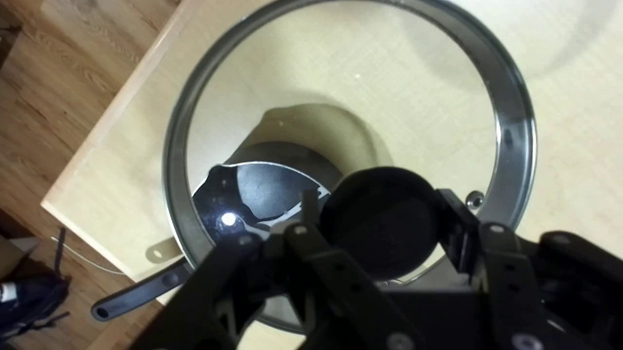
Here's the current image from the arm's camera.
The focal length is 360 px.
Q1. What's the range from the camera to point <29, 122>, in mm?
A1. 1541 millimeters

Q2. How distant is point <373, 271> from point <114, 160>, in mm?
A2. 497 millimeters

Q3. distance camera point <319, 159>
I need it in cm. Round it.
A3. 45 centimeters

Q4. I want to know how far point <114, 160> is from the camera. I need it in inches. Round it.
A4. 21 inches

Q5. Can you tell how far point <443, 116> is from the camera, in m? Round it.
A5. 0.42 meters

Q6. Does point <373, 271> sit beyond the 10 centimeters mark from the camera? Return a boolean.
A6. true

